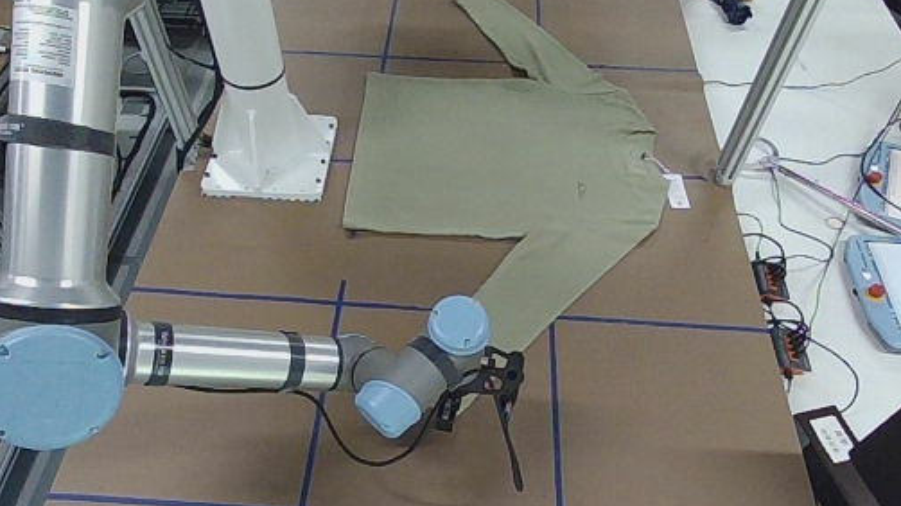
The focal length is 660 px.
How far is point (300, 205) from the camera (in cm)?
139.8
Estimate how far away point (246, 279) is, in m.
1.286
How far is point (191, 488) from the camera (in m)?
1.041
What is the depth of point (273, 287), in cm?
127.1
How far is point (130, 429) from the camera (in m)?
1.100
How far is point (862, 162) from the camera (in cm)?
160.4
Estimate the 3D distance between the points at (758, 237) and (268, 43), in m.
1.099
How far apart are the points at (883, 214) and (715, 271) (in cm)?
52.7
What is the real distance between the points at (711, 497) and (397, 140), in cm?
98.5
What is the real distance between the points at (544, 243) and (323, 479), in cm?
64.2
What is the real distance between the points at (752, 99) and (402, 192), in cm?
70.8
